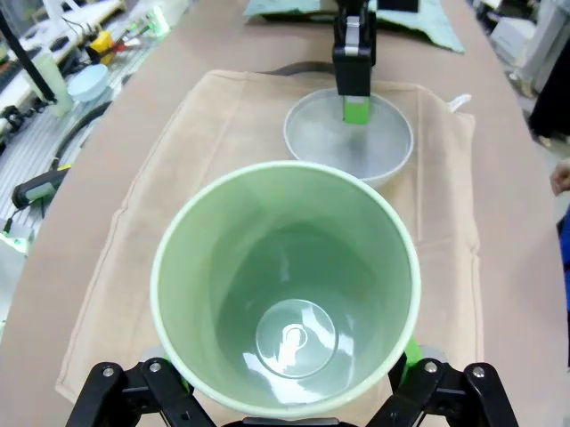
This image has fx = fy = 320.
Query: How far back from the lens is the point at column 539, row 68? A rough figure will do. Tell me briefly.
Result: Depth: 150 cm.
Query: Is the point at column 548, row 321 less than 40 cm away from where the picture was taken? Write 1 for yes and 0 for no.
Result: 1
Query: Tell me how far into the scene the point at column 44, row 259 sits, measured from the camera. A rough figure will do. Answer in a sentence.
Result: It's 29 cm away.
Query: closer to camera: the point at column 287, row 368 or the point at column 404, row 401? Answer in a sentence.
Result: Pretty sure it's the point at column 404, row 401.
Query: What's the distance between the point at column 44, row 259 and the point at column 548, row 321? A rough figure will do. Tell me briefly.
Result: Around 53 cm, point to point.
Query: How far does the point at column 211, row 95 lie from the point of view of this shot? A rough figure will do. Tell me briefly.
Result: About 36 cm from the camera.
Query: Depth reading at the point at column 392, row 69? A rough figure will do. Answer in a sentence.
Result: It's about 40 cm away.
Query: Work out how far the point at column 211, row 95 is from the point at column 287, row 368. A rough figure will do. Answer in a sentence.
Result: The distance is about 31 cm.
